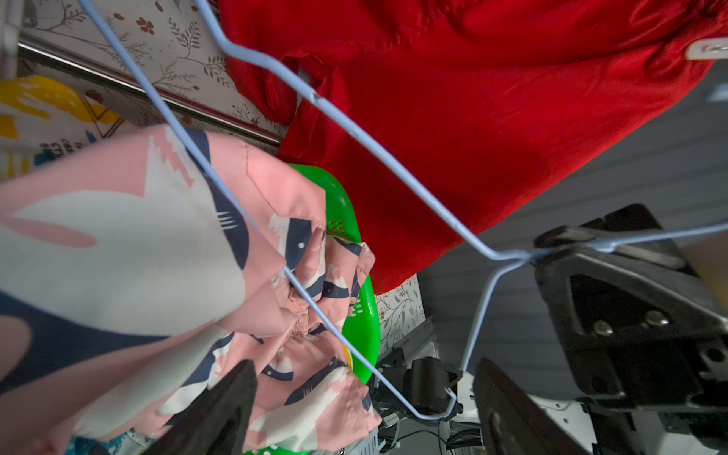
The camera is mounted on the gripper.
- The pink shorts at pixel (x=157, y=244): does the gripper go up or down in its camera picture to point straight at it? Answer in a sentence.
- For the jaws to point directly at the pink shorts at pixel (x=157, y=244), the camera frame direction is up.
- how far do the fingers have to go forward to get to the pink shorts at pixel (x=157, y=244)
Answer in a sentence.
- To be level with the pink shorts at pixel (x=157, y=244), the gripper must still advance 21 mm.
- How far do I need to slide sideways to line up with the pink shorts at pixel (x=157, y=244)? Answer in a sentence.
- To be in line with the pink shorts at pixel (x=157, y=244), the fingertips should slide 78 mm to the left.
